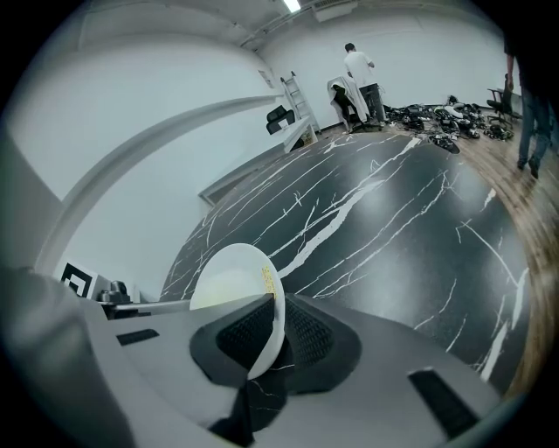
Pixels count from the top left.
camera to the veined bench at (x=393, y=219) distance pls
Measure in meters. 0.123 meters.
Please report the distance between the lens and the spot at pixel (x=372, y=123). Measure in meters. 1.856 meters.
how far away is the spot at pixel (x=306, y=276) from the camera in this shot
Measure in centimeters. 13.8 centimeters.
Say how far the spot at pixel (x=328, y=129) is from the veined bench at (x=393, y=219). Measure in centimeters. 416.3 centimeters.
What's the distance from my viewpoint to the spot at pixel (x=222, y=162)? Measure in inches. 54.5 inches.
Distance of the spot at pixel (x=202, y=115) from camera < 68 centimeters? No.
